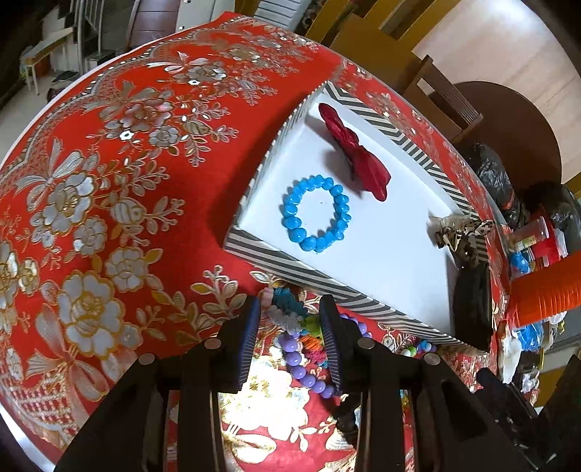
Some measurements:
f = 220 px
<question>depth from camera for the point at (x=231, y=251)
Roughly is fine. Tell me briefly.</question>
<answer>127 mm or so.</answer>
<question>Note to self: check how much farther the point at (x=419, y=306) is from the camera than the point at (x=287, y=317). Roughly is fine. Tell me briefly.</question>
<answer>About 59 mm further away.</answer>
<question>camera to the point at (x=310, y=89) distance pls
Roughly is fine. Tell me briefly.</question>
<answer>Around 257 mm.</answer>
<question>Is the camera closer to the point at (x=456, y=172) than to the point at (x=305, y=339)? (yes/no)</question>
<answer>No.</answer>
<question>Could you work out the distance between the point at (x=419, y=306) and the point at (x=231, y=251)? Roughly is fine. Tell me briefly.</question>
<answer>They're about 181 mm apart.</answer>
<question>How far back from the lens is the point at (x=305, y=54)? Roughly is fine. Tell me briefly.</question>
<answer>Around 321 mm.</answer>
